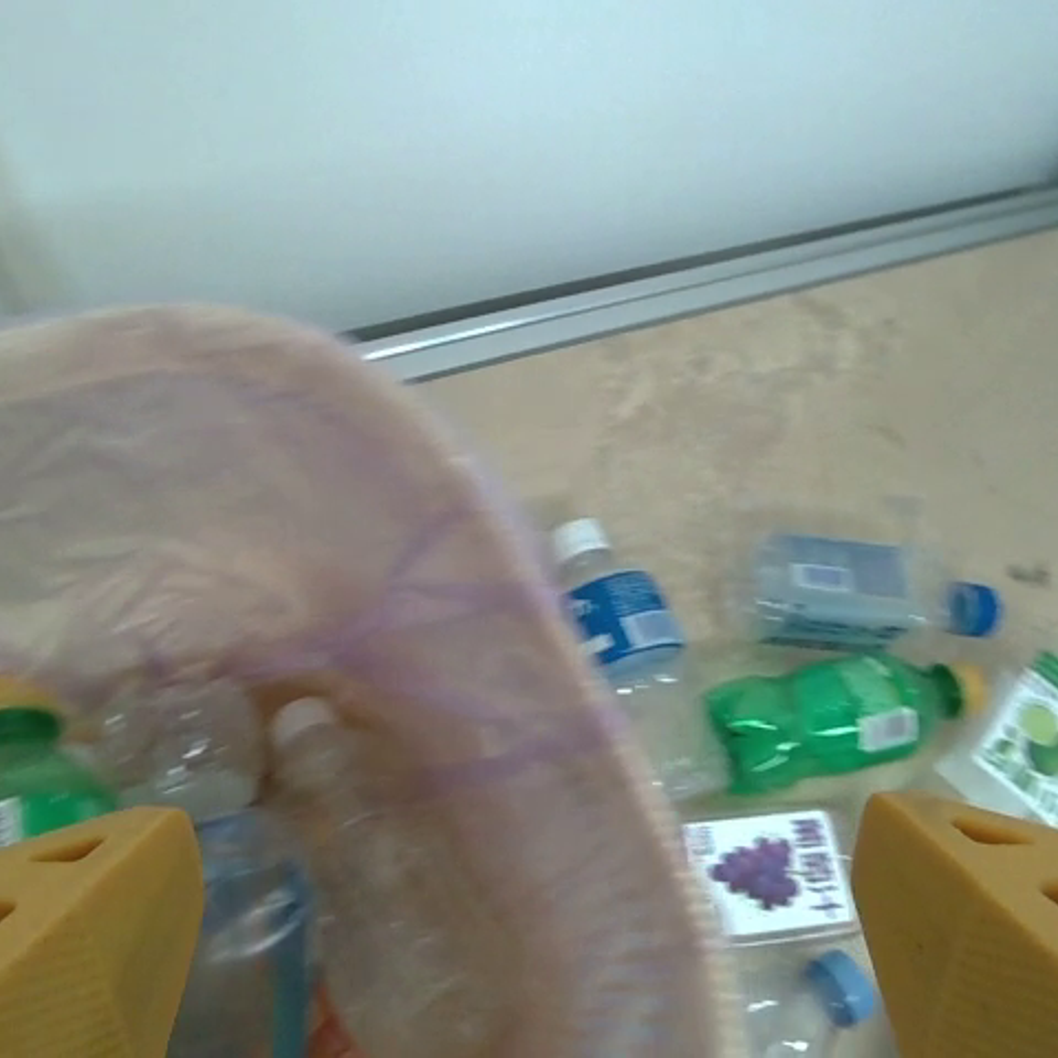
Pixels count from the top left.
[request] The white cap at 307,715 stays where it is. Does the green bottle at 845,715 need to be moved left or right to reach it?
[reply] left
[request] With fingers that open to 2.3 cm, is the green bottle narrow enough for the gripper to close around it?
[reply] no
